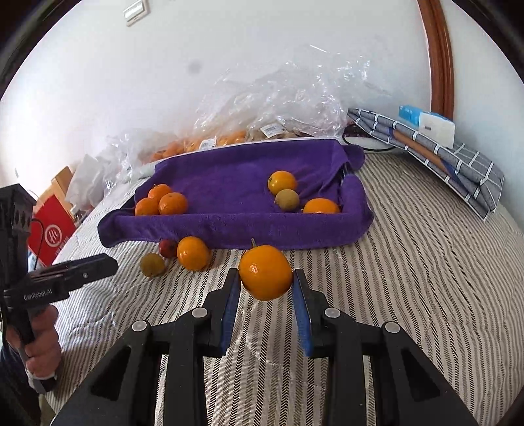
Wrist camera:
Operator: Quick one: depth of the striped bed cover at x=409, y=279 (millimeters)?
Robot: 137 millimeters
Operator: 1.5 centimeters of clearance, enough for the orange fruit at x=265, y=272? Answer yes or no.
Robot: no
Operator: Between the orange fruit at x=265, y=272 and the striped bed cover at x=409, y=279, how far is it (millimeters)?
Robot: 129 millimeters
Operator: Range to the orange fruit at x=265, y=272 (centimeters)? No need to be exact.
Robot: 11 centimeters
